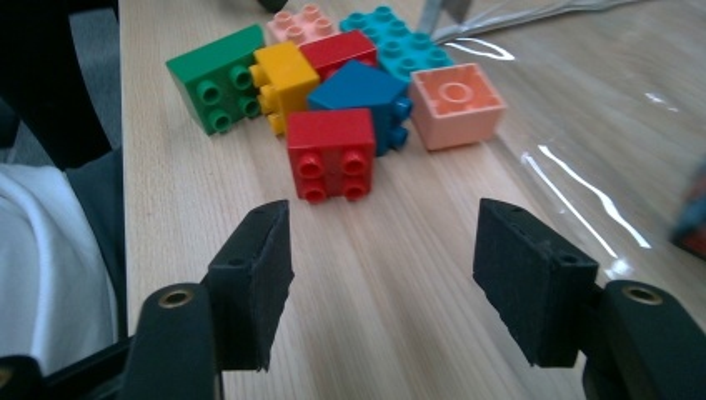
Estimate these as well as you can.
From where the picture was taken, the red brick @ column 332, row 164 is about 13.7 cm away.
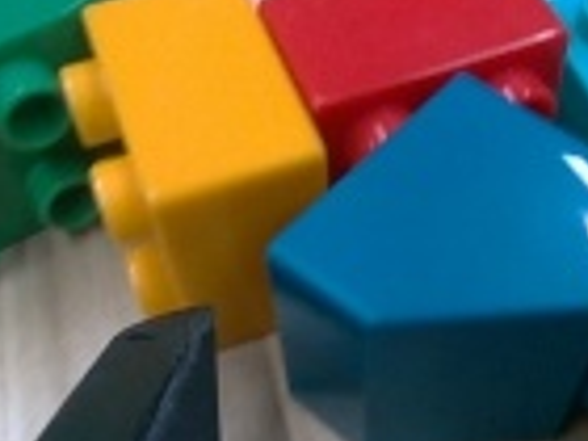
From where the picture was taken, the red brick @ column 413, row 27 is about 10.5 cm away.
